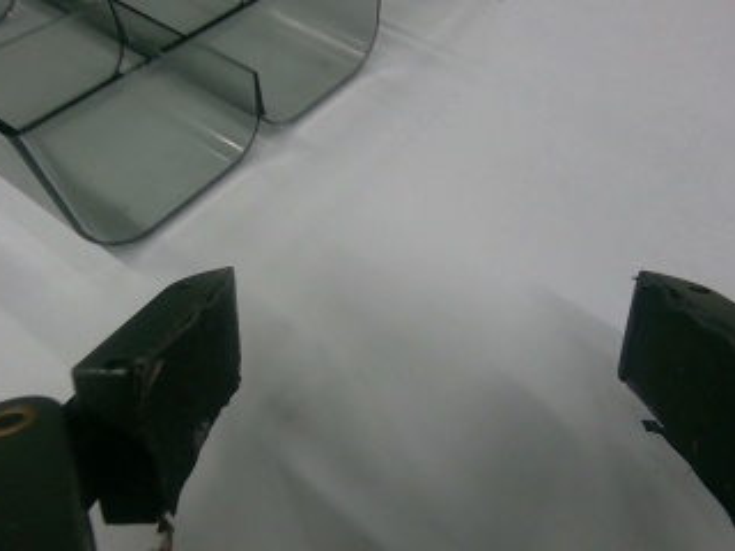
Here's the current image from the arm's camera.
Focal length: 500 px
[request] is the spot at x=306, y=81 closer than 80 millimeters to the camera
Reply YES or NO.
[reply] NO
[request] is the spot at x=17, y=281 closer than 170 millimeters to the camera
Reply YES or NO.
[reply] YES
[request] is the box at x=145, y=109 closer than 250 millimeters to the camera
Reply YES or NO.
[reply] YES
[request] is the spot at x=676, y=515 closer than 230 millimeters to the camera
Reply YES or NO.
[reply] YES
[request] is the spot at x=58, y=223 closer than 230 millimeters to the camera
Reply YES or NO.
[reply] YES
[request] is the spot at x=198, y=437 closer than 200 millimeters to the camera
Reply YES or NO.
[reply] YES
